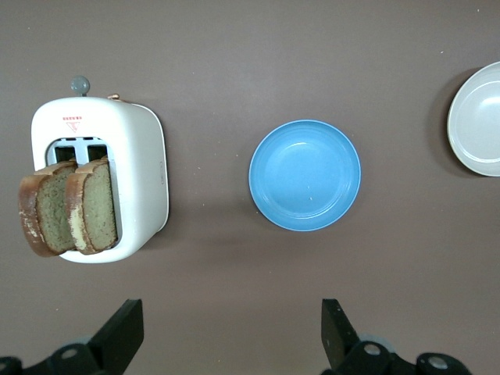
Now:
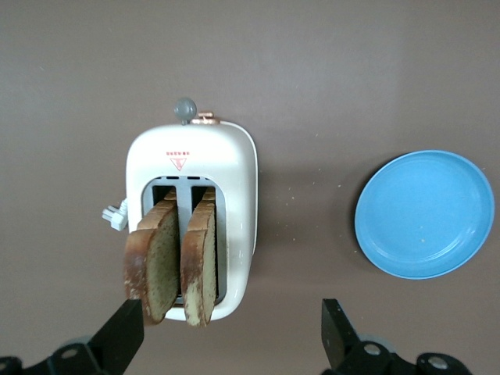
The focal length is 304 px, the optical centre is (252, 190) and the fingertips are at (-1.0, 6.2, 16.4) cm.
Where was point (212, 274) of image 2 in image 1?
[108, 217]
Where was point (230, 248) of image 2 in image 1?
[122, 195]
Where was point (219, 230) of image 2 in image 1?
[113, 181]
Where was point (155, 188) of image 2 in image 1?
[59, 150]
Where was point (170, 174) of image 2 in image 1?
[68, 136]
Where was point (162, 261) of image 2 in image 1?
[60, 204]
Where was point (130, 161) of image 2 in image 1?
[34, 127]
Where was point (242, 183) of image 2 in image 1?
[129, 141]
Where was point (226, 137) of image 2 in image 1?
[115, 104]
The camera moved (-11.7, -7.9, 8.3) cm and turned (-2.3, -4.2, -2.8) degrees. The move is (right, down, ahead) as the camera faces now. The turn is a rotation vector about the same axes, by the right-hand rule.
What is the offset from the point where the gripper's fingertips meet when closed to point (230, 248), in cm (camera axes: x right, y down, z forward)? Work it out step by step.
Match in image 1: (122, 195)
Lens distortion: small
With the camera's turn undone = (122, 195) rotated by (2.3, 4.2, 2.8) degrees = (148, 177)
Disparity in x = 148 - 230 = -82 px
Pixels from centre = 148 - 252 = -104 px
Depth = (focal length * move right - pixels from centre * move ahead) / disparity = (304 * (-11.7) - (-104) * 8.3) / (-82) = (-3556.8 - (-863.2)) / (-82) = -2693.6 / (-82) = 32.8 cm
Right of the camera = (x - centre x) * depth / focal length = (230 - 252) * 32.8 / 304 = -2.4 cm
Down from the camera = (y - centre y) * depth / focal length = (248 - 190) * 32.8 / 304 = 6.3 cm
From the fingertips = (right, down, depth) - fingertips = (-2.4, 6.3, 32.8) - (-1.0, 6.2, 16.4) = (-1.4, 0.1, 16.4) cm
Between the fingers? no
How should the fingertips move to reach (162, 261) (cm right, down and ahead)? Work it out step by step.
Match in image 1: (60, 204)
Lens distortion: small
With the camera's turn undone = (60, 204) rotated by (2.3, 4.2, 2.8) degrees = (90, 183)
Disparity in y = 183 - 261 = -78 px
Pixels from centre = 183 - 190 = -7 px
Depth = (focal length * move down - pixels from centre * move ahead) / disparity = (304 * (-7.9) - (-7) * 8.3) / (-78) = (-2401.6 - (-58.1)) / (-78) = -2343.5 / (-78) = 30.0 cm
Right of the camera = (x - centre x) * depth / focal length = (162 - 252) * 30.0 / 304 = -8.9 cm
Down from the camera = (y - centre y) * depth / focal length = (261 - 190) * 30.0 / 304 = 7.0 cm
From the fingertips = (right, down, depth) - fingertips = (-8.9, 7.0, 30.0) - (-1.0, 6.2, 16.4) = (-7.9, 0.8, 13.6) cm
Between the fingers? no
